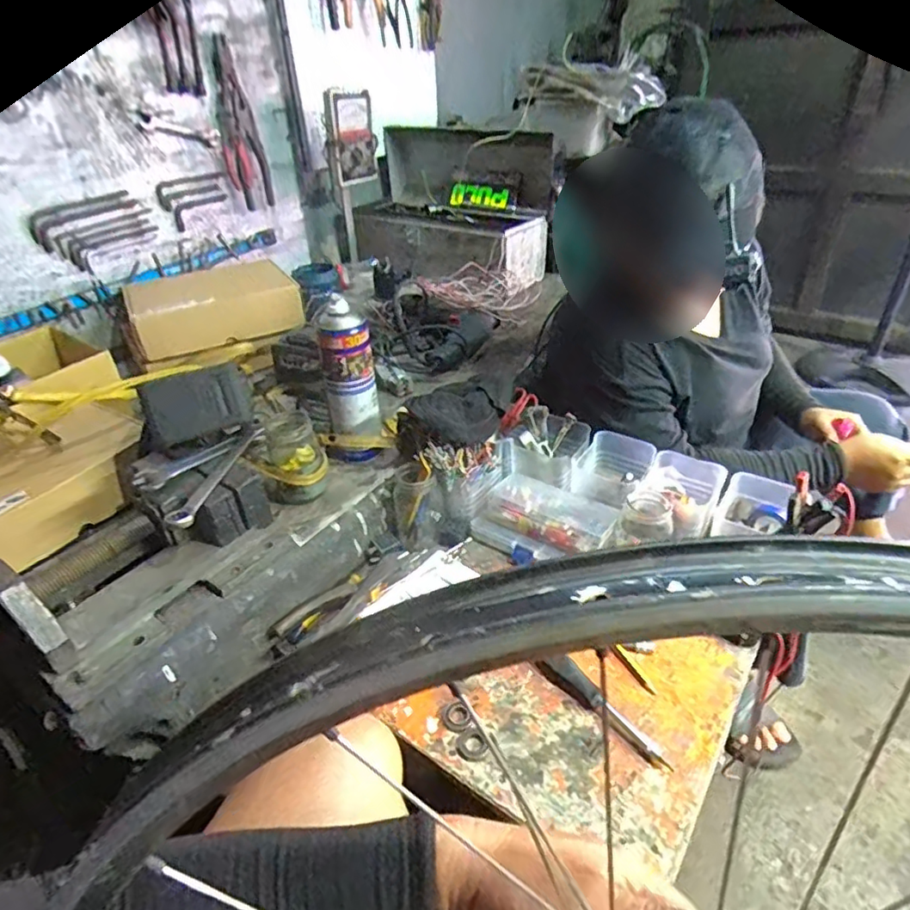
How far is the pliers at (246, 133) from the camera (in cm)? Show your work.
Edge pixels: (217, 33), (268, 206)
True span across the line of sight: about 35.6 cm
Span in pixels = sqrt((268 - 217)^2 + (206 - 33)^2) = 180 px
Focal length: about 580 px
Depth = focal length * true span / span in pixels = 580 * 35.6 / 180 = 114.7 cm
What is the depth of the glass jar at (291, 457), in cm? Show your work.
Edge pixels: (296, 409), (296, 504)
True span across the line of sight: about 12.1 cm
Span in pixels = 504 - 409 = 95 px
Depth = focal length * true span / span in pixels = 580 * 12.1 / 95 = 73.9 cm
